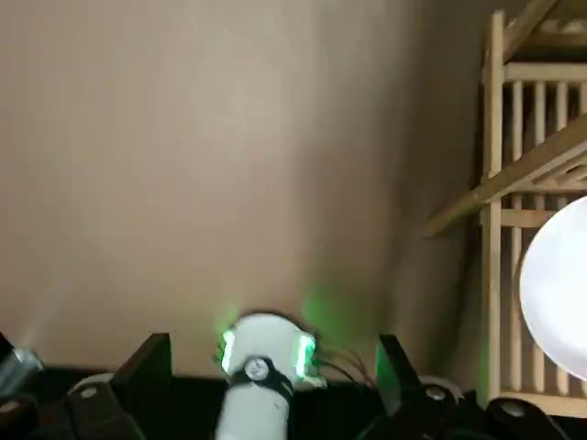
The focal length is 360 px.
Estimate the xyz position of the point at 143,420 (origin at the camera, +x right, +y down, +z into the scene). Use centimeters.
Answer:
(-4.9, 6.4, 11.5)

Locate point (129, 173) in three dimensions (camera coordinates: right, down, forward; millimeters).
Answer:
(-250, -78, 537)

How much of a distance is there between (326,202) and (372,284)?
0.186 m

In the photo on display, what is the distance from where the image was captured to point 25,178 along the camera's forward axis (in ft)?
1.822

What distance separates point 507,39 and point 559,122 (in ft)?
0.356

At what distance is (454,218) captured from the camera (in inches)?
16.80

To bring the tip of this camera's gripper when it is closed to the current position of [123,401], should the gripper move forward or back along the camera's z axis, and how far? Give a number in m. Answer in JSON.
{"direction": "back", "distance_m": 0.052}

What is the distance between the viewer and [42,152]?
0.526 meters

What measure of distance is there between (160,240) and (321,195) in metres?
0.291

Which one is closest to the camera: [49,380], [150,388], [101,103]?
[150,388]

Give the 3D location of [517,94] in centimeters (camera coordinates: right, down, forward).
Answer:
(24.1, -14.1, 38.2)

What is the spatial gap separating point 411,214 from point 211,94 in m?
0.328

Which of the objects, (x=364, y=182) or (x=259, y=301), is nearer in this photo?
(x=364, y=182)

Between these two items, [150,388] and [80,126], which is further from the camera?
[80,126]

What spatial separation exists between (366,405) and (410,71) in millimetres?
618

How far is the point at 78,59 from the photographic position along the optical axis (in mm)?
442

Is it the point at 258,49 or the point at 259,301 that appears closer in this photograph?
the point at 258,49

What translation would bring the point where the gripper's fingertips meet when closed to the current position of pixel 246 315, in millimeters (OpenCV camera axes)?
(-88, 128, 546)

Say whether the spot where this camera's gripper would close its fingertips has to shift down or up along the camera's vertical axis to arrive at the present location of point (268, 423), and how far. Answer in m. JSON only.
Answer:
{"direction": "down", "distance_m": 0.267}

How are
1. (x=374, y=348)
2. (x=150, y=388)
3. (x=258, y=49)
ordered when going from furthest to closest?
(x=374, y=348), (x=258, y=49), (x=150, y=388)

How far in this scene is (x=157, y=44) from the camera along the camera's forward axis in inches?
16.71

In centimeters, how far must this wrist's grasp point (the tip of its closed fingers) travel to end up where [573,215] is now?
32.5

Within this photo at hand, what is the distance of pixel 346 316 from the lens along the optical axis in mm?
676

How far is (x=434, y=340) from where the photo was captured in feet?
2.242

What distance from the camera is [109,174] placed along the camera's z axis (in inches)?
21.28

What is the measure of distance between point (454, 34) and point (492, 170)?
0.528 feet

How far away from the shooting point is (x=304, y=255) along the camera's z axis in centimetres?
59.9
